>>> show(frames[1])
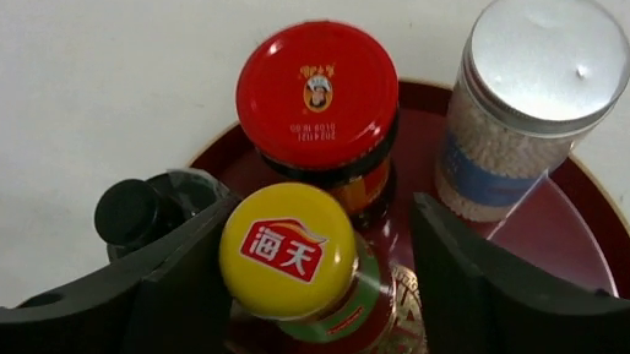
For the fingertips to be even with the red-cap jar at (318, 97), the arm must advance 6 cm.
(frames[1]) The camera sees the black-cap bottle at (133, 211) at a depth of 17 cm.
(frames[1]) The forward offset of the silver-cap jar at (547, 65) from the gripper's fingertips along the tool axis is 5 cm.
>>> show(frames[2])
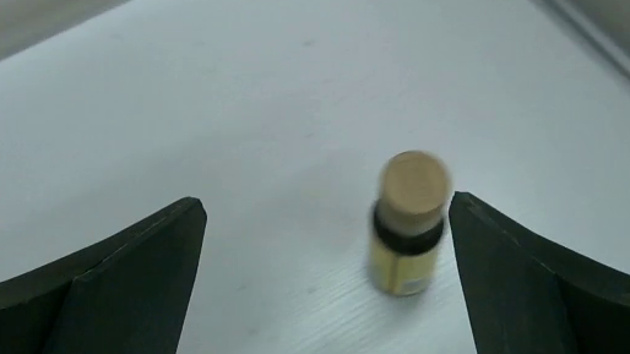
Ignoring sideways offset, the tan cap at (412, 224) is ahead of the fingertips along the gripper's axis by 2 cm.
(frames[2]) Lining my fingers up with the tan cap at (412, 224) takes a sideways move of 3 cm right.
